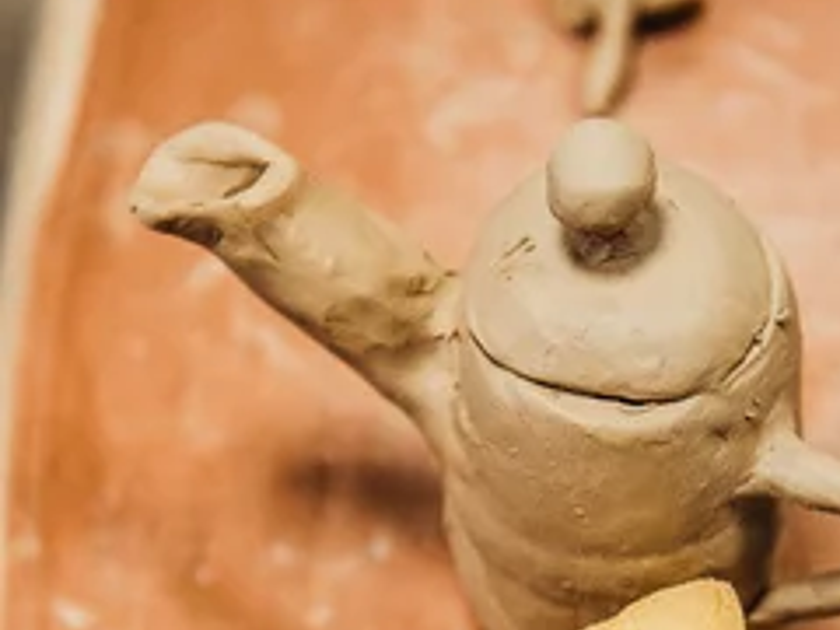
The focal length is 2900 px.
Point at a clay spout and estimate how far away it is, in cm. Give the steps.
Position in the image: (309, 257)
Edge pixels: (159, 145), (449, 369)
Apparent size = √((449 − 159)² + (369 − 145)²) = 366 px
True size ≈ 7.1 cm
Depth = focal length × true size ÷ apparent size = 2900 × 7.1 ÷ 366 = 56.3 cm
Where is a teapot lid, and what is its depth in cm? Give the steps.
Position in the image: (617, 274)
Edge pixels: (474, 253), (771, 295)
Apparent size = √((771 − 474)² + (295 − 253)²) = 300 px
True size ≈ 5.5 cm
Depth = focal length × true size ÷ apparent size = 2900 × 5.5 ÷ 300 = 53.2 cm
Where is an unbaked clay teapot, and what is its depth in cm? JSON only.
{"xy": [568, 372], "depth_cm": 53.1}
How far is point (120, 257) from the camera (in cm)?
68.3
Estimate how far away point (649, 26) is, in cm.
72.6
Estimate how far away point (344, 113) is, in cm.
71.2
